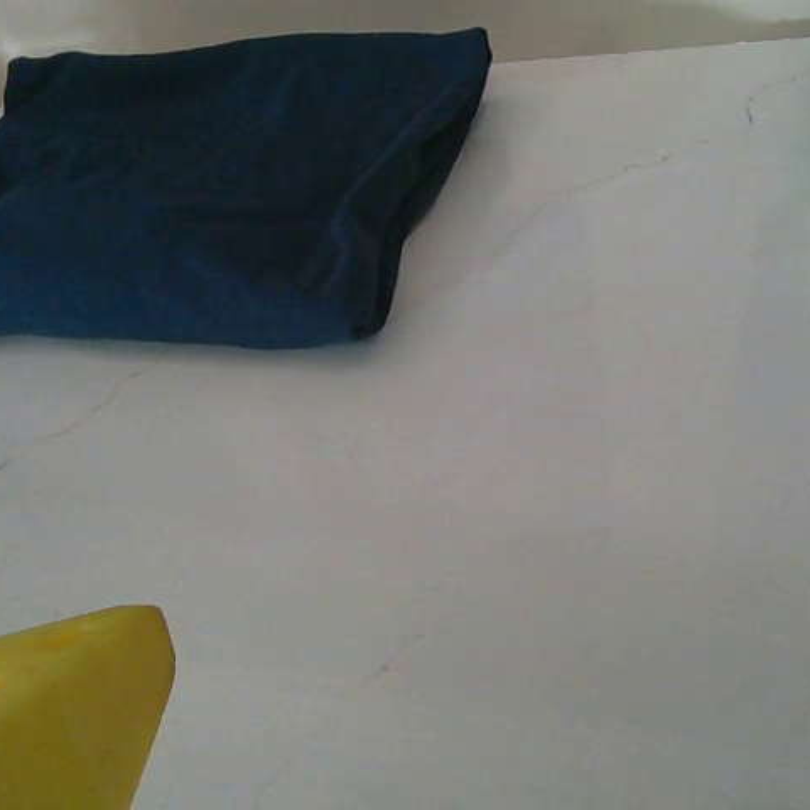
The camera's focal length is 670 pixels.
Looking down the gripper's axis, the fingertips are behind the navy cloth at column 228, row 194 by 0.24 m.
Measured sideways from the fingers, the position of the navy cloth at column 228, row 194 is 0.12 m to the left.
